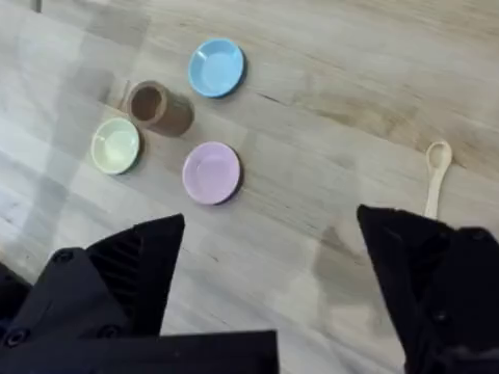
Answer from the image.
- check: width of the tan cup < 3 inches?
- Yes
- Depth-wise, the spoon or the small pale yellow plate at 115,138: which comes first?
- The spoon
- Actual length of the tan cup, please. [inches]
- Approximately 3.2 inches
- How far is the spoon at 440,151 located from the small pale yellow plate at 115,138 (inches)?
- Approximately 16.5 inches
